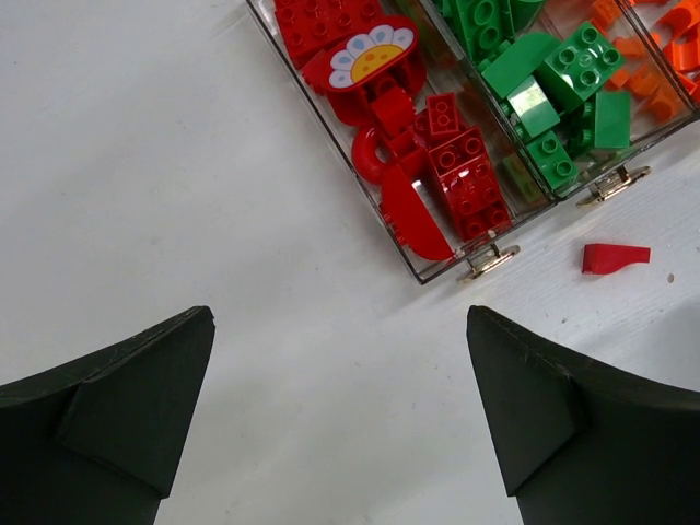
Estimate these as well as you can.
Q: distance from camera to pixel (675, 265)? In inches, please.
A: 10.5 in or so.
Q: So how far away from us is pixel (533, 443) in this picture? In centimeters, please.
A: It's about 9.6 cm away.
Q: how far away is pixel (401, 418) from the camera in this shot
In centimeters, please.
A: Estimated at 28.4 cm.
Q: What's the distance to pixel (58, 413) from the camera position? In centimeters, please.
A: Roughly 7.4 cm.
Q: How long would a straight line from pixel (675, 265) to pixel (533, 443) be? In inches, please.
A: Around 9.4 in.
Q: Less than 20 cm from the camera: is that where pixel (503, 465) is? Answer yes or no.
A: yes
